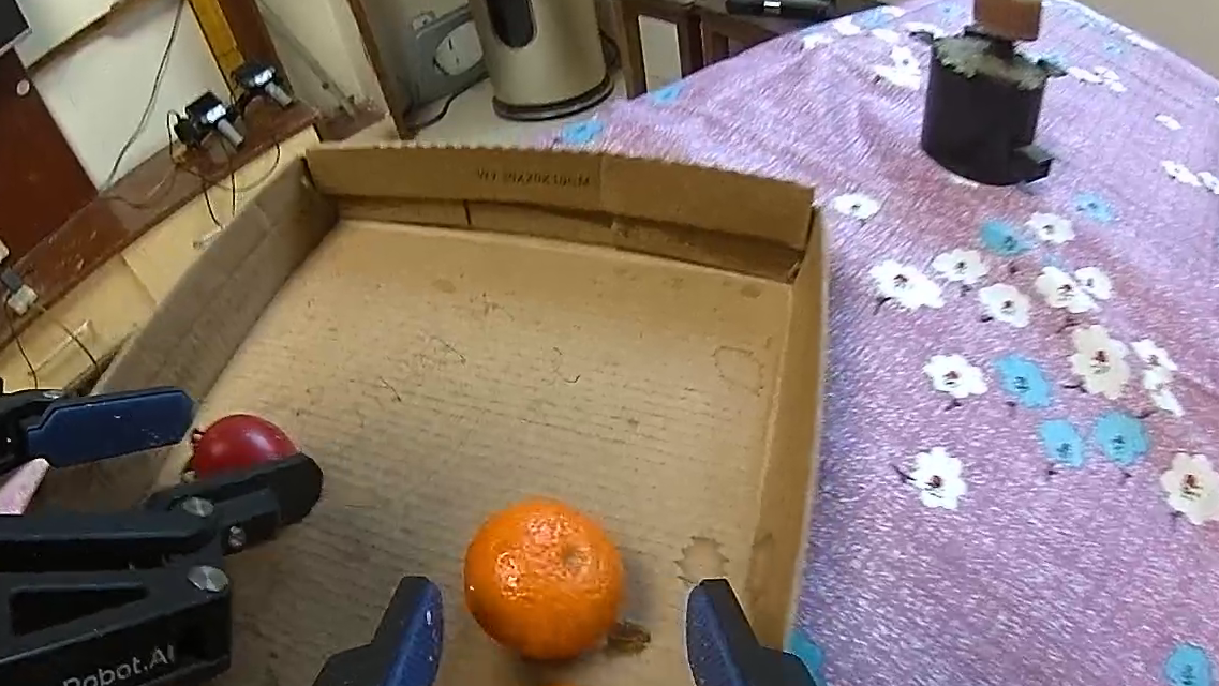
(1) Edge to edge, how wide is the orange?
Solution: ~3.7 centimetres.
